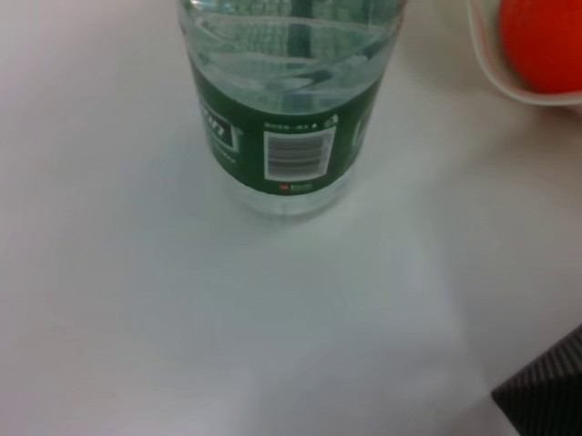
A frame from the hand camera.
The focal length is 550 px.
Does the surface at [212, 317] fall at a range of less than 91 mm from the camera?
No.
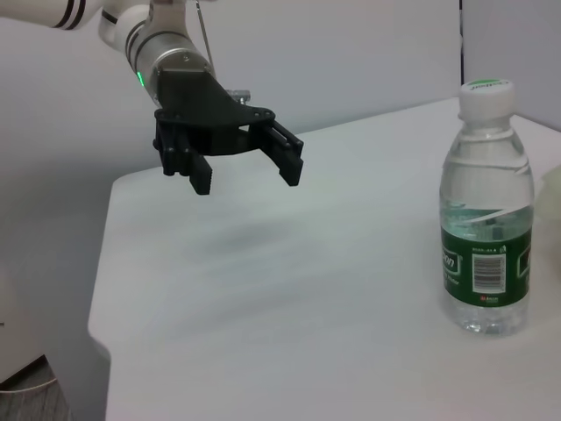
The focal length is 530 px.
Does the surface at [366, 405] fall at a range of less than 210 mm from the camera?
No.
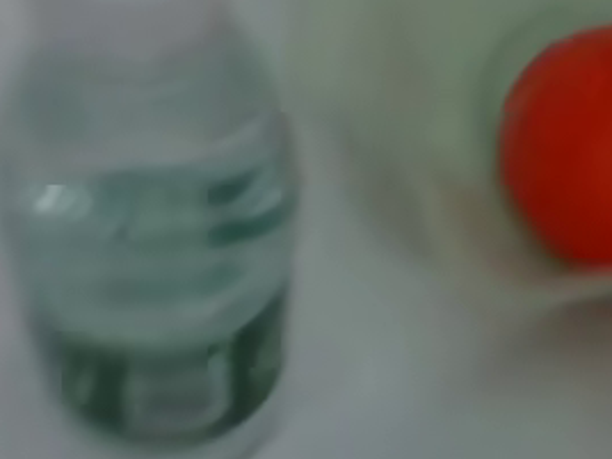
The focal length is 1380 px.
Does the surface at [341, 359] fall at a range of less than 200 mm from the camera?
No.
